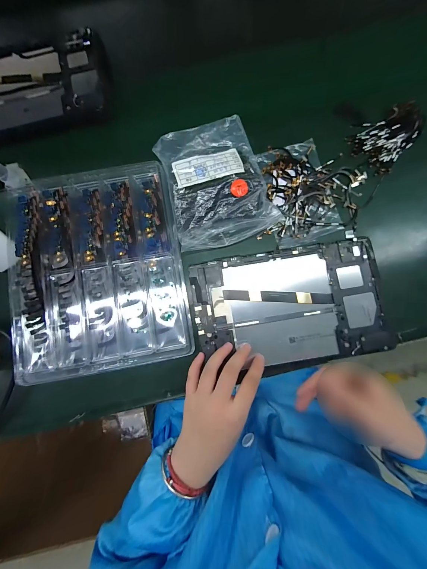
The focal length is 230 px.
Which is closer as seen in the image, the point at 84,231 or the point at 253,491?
the point at 253,491

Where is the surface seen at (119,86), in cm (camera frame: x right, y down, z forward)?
(-26.9, -56.5, 65.4)

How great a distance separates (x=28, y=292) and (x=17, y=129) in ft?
0.817

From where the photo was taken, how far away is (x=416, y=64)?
0.586 m

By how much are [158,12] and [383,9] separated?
752 millimetres

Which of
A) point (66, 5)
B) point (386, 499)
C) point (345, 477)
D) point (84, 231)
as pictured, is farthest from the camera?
point (66, 5)

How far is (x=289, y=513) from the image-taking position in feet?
0.676

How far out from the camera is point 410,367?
38.80 inches

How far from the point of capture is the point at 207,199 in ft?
1.071

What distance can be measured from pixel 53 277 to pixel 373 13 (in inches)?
49.79

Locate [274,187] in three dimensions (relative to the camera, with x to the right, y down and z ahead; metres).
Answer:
(0.090, -0.144, 0.340)

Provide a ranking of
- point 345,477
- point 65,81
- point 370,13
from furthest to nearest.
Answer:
point 370,13, point 65,81, point 345,477

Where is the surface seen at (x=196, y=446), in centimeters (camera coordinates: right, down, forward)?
(-1.8, 17.2, 24.3)

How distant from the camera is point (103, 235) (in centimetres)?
31.8

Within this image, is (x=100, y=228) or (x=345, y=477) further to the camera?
(x=100, y=228)

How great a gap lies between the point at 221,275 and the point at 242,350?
0.323ft

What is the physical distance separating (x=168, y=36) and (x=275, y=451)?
1.034m

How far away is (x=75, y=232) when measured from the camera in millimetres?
320

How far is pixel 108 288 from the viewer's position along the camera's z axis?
308mm

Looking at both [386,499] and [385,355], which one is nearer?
[386,499]

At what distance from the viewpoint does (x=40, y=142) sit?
1.206 feet

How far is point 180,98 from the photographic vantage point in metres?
0.782
